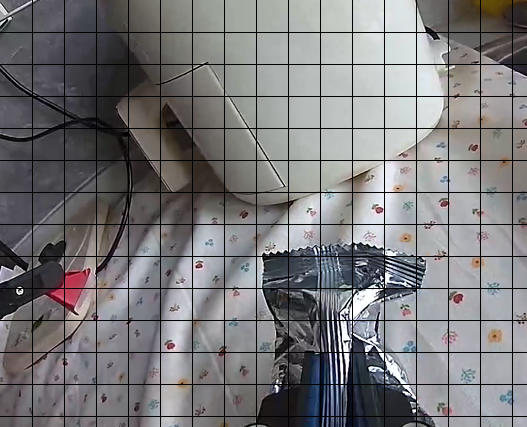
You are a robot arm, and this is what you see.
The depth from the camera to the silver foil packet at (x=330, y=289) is 12.1 cm.
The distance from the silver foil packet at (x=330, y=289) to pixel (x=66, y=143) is 47.6 cm.
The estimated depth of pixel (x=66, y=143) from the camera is 47.4 cm.
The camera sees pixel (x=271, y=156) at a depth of 27.0 cm.
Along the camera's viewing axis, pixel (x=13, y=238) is 52.6 cm out.
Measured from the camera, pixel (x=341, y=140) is 26.2 cm away.
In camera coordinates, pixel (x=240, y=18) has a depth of 20.7 cm.
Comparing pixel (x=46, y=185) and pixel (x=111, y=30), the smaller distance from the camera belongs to pixel (x=111, y=30).
